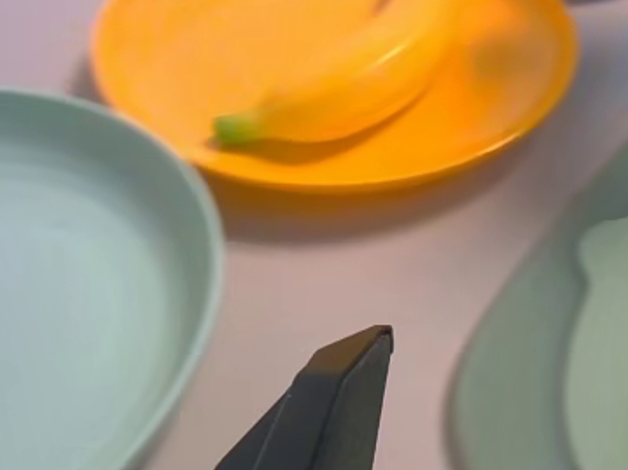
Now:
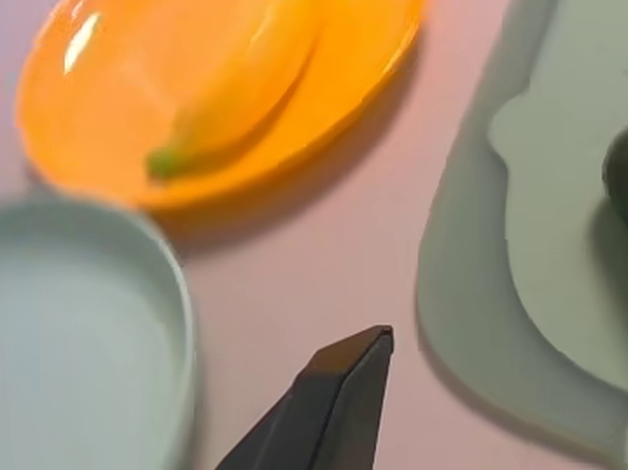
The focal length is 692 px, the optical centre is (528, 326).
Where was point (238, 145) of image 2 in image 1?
[320, 148]
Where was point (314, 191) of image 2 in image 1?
[380, 223]
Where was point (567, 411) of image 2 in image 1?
out of view
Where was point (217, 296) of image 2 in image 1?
[236, 286]
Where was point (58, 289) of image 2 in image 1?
[64, 207]
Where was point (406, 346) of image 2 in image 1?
[426, 423]
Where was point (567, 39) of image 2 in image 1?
out of view
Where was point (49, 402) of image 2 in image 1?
out of view
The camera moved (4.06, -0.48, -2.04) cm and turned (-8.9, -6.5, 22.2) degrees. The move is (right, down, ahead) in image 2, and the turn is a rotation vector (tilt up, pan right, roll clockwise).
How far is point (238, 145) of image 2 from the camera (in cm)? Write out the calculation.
Match in image 1: (320, 148)
Lens distortion: small
Without the rotation = (320, 148) rotated by (8.9, 6.5, -22.2) degrees = (322, 118)
Disparity in x = 322 - 238 = 84 px
Pixels from centre = 322 - 528 = -206 px
Depth = (focal length * move right - pixels from centre * move ahead) / disparity = (692 * 4.06 - (-206) * (-2.04)) / 84 = (2809.52 - 420.24) / 84 = 2389.28 / 84 = 28.4 cm
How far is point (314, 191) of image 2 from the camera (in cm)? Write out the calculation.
Match in image 1: (380, 223)
Lens distortion: small
Without the rotation = (380, 223) rotated by (8.9, 6.5, -22.2) degrees = (407, 166)
Disparity in x = 407 - 314 = 93 px
Pixels from centre = 407 - 528 = -121 px
Depth = (focal length * move right - pixels from centre * move ahead) / disparity = (692 * 4.06 - (-121) * (-2.04)) / 93 = (2809.52 - 246.84) / 93 = 2562.68 / 93 = 27.6 cm
